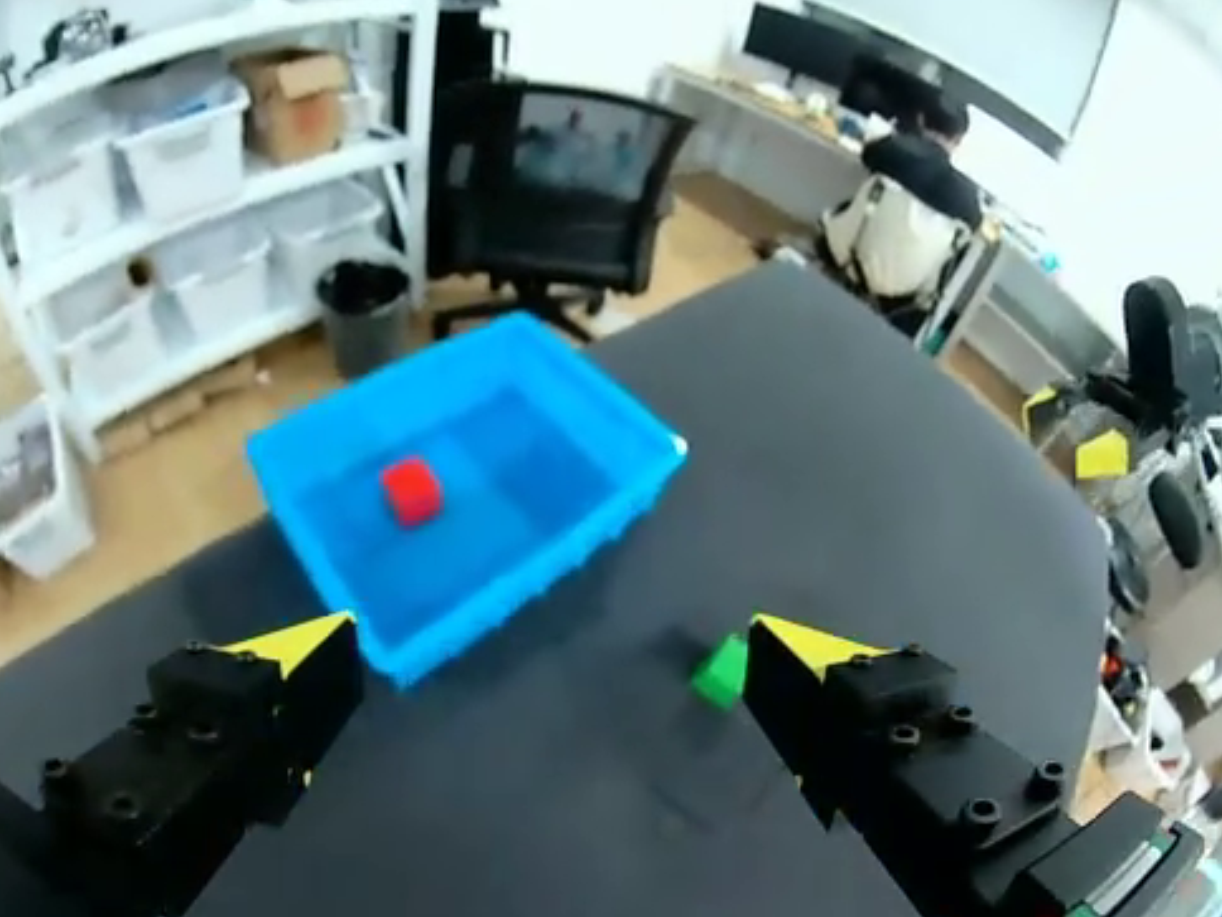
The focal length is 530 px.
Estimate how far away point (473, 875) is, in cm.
20.4
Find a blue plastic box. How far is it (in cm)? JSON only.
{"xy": [544, 453], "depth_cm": 40.5}
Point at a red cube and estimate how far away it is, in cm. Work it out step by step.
Location: (410, 478)
Opposite edges: (399, 464), (426, 518)
Span in the image = √((426 - 399)² + (518 - 464)²) = 60 px
True span ≈ 3.9 cm
Distance = focal length · true span / span in the image = 530 · 3.9 / 60 = 34.5 cm
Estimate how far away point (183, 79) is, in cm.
81.3
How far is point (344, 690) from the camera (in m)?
0.10
